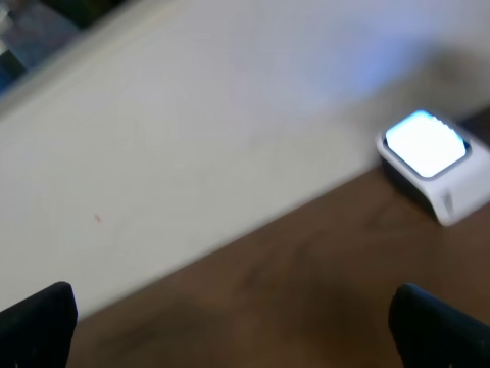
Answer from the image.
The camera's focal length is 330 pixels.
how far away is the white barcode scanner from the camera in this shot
about 392 mm
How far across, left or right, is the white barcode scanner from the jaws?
right by 249 mm
